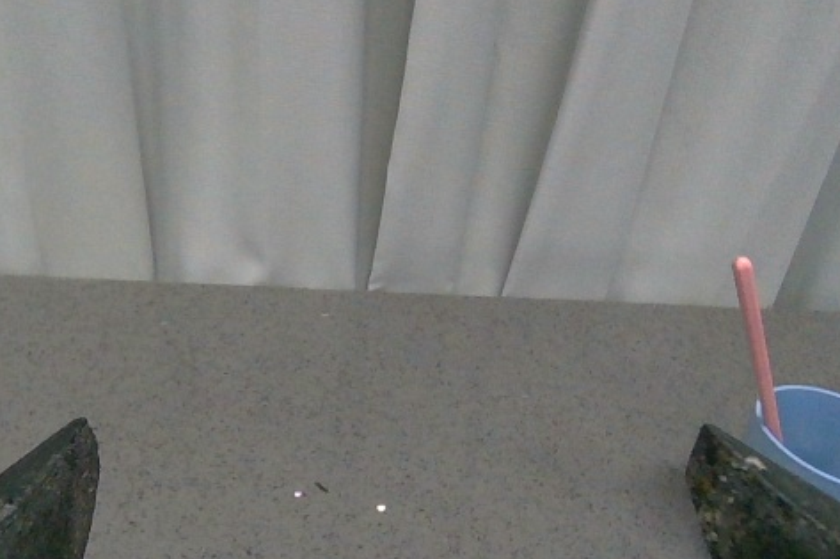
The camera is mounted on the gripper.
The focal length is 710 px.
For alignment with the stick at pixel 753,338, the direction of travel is right.
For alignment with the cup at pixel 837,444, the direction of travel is right.
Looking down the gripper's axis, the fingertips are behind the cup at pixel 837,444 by 236 millimetres.
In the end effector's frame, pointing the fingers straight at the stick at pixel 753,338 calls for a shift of 214 millimetres right and 123 millimetres down.
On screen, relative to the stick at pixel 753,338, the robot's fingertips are lower.
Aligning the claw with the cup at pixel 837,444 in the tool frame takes 288 millimetres right and 198 millimetres down.
